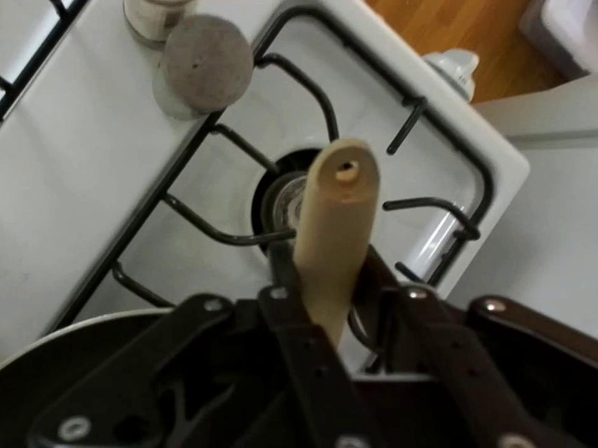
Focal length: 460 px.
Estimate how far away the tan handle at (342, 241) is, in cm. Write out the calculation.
Real size ≈ 2.2 cm
Endpoints: (297, 233), (367, 246)
Apparent size = √((367 − 297)² + (246 − 233)²) = 71 px
Depth = focal length × real size / apparent size = 460 × 2.2 / 71 = 14.3 cm
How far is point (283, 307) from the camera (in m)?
0.120
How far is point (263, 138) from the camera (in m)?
0.344
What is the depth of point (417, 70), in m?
0.347
